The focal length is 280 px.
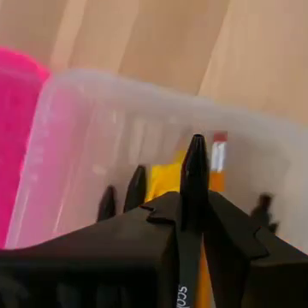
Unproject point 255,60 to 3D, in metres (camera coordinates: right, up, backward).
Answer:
(0.053, 0.049, -0.144)

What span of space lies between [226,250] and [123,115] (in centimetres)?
11.1

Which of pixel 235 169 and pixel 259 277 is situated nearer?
pixel 259 277

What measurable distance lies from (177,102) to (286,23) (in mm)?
68

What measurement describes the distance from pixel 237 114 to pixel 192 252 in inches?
3.27

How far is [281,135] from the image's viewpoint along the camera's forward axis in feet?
0.463

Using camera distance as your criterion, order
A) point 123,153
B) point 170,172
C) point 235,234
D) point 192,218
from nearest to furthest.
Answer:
point 235,234 < point 192,218 < point 170,172 < point 123,153

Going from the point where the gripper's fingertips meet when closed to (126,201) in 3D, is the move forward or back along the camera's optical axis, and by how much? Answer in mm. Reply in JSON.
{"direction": "forward", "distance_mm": 37}

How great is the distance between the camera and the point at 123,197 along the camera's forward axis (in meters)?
0.159

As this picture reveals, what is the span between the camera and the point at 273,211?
14.2 cm

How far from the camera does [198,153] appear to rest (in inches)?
3.69

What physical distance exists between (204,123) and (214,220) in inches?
3.11

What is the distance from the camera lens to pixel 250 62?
0.144 m

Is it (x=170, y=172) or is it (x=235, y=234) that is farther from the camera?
(x=170, y=172)

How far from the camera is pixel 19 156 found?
17.3 cm

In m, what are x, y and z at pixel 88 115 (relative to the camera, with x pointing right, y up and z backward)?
(-0.039, 0.023, -0.164)

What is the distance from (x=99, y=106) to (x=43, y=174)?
54 millimetres

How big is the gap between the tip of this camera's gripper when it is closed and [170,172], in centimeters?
3.1

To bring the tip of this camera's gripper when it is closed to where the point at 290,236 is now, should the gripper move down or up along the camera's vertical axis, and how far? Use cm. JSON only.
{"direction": "down", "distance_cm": 2.2}

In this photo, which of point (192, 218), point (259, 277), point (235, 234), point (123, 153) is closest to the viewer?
point (259, 277)

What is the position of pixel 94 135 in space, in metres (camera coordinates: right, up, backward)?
(-0.035, 0.011, -0.163)

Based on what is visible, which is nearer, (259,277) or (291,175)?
(259,277)

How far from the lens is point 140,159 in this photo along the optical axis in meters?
0.157

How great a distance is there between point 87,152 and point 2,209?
2.70 inches

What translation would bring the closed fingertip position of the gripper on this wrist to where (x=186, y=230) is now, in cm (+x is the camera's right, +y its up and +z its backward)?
(0.0, -0.5, 1.9)

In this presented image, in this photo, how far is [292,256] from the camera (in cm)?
6.0

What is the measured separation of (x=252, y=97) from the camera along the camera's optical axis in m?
0.144
